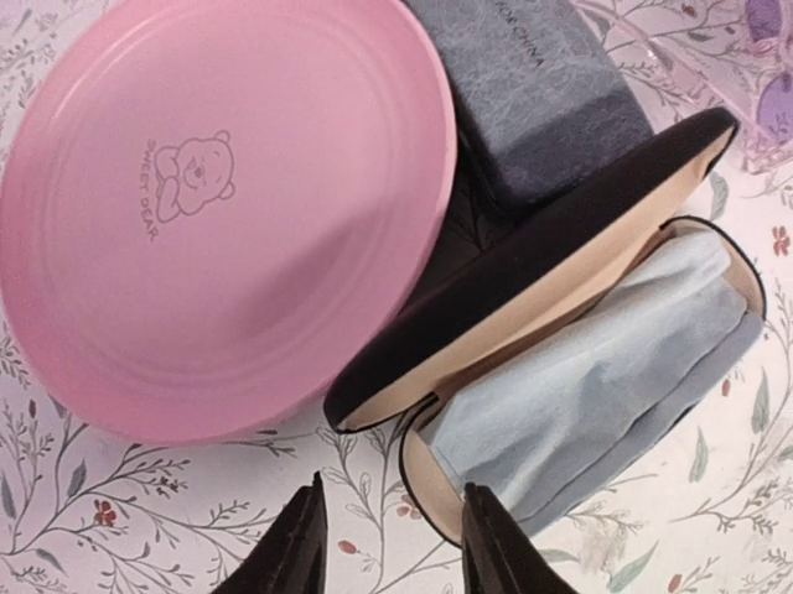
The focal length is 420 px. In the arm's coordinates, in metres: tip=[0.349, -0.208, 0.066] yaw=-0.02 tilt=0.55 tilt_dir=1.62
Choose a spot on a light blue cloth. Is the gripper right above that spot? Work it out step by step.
Light blue cloth: pixel (560, 420)
Where the gripper would land: (399, 456)
Offset right in the image: about 0.059 m
Offset up in the image: about 0.010 m
Image right, in the arm's axes = (cos(yaw), sin(yaw)) = (cos(-0.02), sin(-0.02)) = (1.000, -0.020)
Image up, in the arm's axes = (-sin(yaw), cos(yaw)) = (0.020, 1.000)
Move = offset right * image right + offset up * image up = 0.059 * (1.000, -0.020) + 0.010 * (0.020, 1.000) = (0.059, 0.009) m
New position = tip + move = (0.349, -0.208) + (0.059, 0.009) = (0.408, -0.199) m
Length of the move = sqrt(0.059^2 + 0.009^2) = 0.060 m
Lined up (within 0.02 m)? 0.060 >= 0.02, so no
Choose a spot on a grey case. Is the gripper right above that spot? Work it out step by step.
Grey case: pixel (549, 111)
Where the gripper would land: (399, 456)
Offset right in the image: about 0.053 m
Offset up in the image: about 0.115 m
Image right, in the arm's axes = (cos(yaw), sin(yaw)) = (cos(-0.02), sin(-0.02)) = (1.000, -0.020)
Image up, in the arm's axes = (-sin(yaw), cos(yaw)) = (0.020, 1.000)
Move = offset right * image right + offset up * image up = 0.053 * (1.000, -0.020) + 0.115 * (0.020, 1.000) = (0.055, 0.114) m
New position = tip + move = (0.349, -0.208) + (0.055, 0.114) = (0.404, -0.094) m
Length of the move = sqrt(0.055^2 + 0.114^2) = 0.127 m
Lined up (within 0.02 m)? 0.127 >= 0.02, so no
